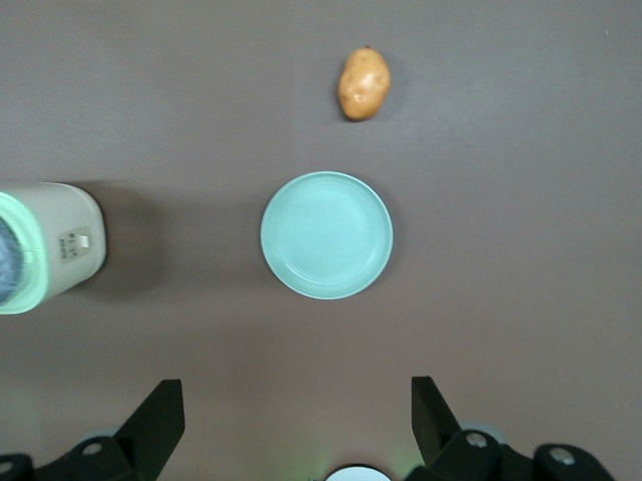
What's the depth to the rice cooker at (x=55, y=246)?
Approximately 49.8cm.
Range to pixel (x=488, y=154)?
Roughly 56.7cm from the viewpoint.
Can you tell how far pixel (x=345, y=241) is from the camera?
That's 59.7cm.
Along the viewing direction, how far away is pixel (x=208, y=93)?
It's roughly 56.9cm from the lens.
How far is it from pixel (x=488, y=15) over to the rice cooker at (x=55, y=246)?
About 65.6cm apart.
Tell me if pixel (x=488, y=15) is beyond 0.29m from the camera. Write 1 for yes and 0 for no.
1
